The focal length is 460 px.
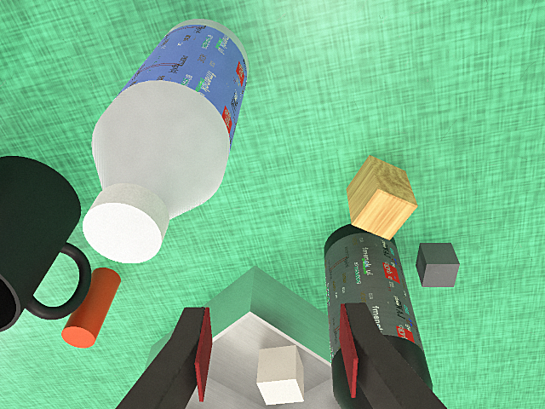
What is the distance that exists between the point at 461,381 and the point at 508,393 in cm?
6.3

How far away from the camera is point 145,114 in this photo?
0.650ft

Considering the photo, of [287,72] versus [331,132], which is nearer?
[287,72]

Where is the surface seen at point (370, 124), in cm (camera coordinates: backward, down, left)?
(-34.8, -6.0, -7.4)

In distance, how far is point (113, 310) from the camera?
48.7 centimetres

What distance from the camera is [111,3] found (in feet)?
1.00

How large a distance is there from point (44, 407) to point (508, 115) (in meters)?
0.64

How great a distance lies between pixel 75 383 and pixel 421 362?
0.45m

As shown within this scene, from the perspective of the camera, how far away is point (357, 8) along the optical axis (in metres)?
0.30

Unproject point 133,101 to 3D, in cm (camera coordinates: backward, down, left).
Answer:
(-20.2, -4.5, 6.1)

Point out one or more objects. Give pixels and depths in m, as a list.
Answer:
- cube (280,375): 0.476 m
- block (380,198): 0.326 m
- mug (36,238): 0.340 m
- bin (254,336): 0.497 m
- cylinder (92,309): 0.409 m
- bottle (166,139): 0.195 m

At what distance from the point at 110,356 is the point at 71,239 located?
17.7cm

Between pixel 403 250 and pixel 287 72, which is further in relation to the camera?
pixel 403 250

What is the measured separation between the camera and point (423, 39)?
309 millimetres

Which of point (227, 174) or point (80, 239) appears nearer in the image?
point (227, 174)

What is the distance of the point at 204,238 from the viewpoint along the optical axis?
0.42 m

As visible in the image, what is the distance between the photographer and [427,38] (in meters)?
0.31

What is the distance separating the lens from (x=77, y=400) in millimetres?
593
